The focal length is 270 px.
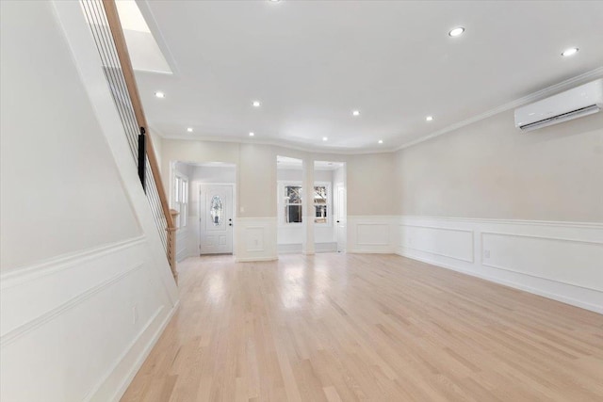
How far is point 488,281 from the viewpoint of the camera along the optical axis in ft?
14.5

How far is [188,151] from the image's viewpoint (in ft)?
19.1

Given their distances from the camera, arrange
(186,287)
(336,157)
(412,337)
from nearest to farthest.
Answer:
(412,337) < (186,287) < (336,157)

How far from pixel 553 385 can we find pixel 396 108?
370cm

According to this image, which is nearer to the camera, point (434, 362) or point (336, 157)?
point (434, 362)

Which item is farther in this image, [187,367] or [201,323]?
[201,323]

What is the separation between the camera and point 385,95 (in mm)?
3850

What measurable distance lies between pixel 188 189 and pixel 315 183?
405 cm

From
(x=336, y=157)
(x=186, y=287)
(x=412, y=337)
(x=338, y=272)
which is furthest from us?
(x=336, y=157)

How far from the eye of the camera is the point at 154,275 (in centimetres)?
262

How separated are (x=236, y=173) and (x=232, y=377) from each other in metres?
4.61

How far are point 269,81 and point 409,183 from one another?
445 centimetres

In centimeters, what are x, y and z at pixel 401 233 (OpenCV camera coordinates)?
(250, 80, 685)

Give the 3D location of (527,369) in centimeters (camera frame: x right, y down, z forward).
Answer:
(166, 124, 203)

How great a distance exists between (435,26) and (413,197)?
4486 millimetres

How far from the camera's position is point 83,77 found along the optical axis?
144 cm

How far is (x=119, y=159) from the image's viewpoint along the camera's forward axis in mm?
1856

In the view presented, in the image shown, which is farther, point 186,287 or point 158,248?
point 186,287

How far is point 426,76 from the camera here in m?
3.30

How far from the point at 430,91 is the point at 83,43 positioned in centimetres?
374

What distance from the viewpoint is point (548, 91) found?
12.0 feet

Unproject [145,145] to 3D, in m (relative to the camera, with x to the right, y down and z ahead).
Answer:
(-1.41, -0.50, 2.49)

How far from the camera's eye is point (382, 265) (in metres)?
5.65
